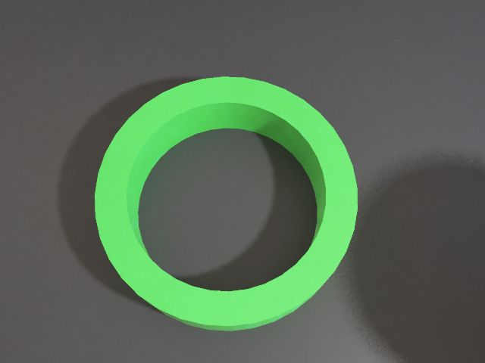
How far away from the viewer does point (326,138) sit, in centimetres? Round it.
Answer:
Estimated at 21 centimeters.
Tell me which of point (316,238) and point (4,115) sits nearer to the lens.
Answer:
Point (316,238) is closer.
Is point (281,327) more in the foreground than point (179,4)?
Answer:
yes
